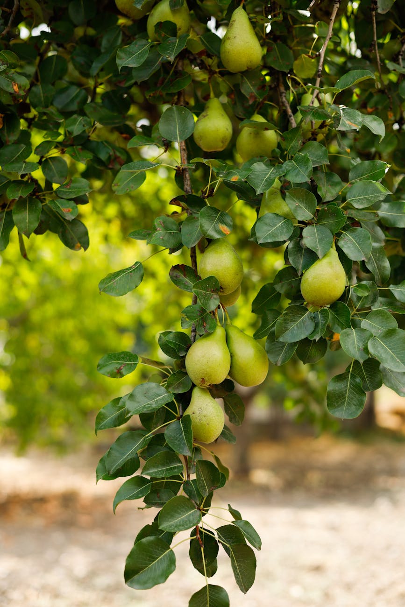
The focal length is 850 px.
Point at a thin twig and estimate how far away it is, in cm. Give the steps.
Location: (286, 102)
Edge pixels: (279, 74), (293, 127)
Span in pixels = sqrt((293 - 279)**2 + (127 - 74)**2) = 55 px
Physical span ~ 8.6 cm
Depth = focal length * physical span / span in pixels = 850 * 8.6 / 55 = 132.9 cm
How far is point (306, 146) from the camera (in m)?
1.205
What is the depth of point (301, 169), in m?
1.161
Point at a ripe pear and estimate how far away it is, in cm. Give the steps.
Location: (240, 44)
Edge pixels: (239, 6), (241, 71)
Span in pixels = sqrt((241 - 239)**2 + (71 - 6)**2) = 65 px
Physical span ~ 9.9 cm
Depth = focal length * physical span / span in pixels = 850 * 9.9 / 65 = 129.5 cm
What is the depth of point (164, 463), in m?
1.111
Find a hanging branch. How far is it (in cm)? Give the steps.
Location: (186, 190)
Edge pixels: (179, 59), (194, 340)
Span in pixels = sqrt((194 - 179)**2 + (340 - 59)**2) = 281 px
Physical span ~ 41.7 cm
Depth = focal length * physical span / span in pixels = 850 * 41.7 / 281 = 126.1 cm
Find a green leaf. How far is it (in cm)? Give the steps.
Location: (345, 396)
Edge pixels: (344, 419), (346, 370)
Span in pixels = sqrt((346 - 344)**2 + (419 - 370)**2) = 49 px
Physical span ~ 6.4 cm
Depth = focal length * physical span / span in pixels = 850 * 6.4 / 49 = 111.0 cm
